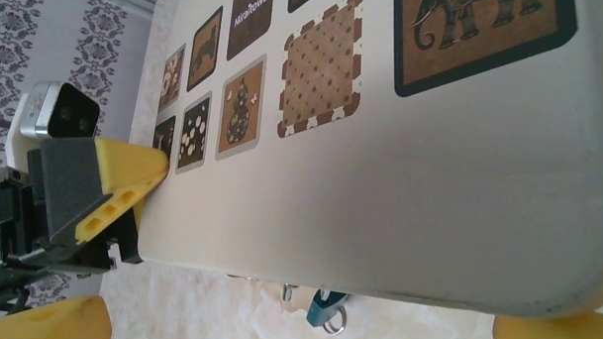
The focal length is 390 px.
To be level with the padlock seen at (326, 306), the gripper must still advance eight centimetres.
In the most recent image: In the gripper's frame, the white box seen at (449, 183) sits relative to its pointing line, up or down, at three centimetres up.
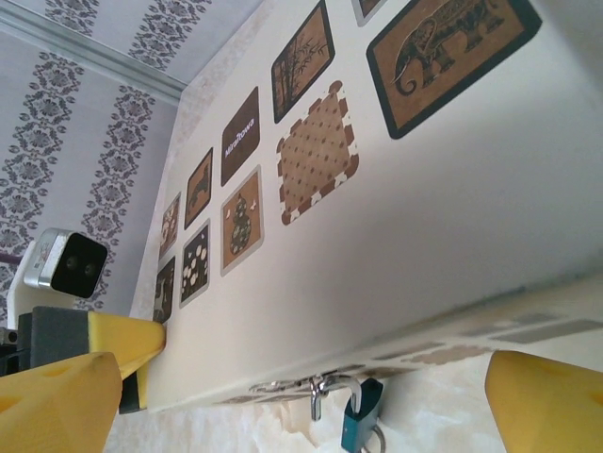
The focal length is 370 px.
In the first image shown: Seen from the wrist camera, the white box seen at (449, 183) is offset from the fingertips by three centimetres to the right.
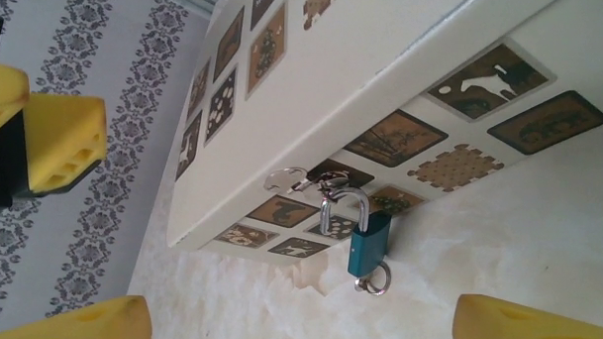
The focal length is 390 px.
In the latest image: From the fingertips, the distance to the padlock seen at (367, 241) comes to nine centimetres.
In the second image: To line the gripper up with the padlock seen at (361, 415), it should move three centimetres to the right and seven centimetres down.
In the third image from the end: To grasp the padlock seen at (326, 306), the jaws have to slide right.
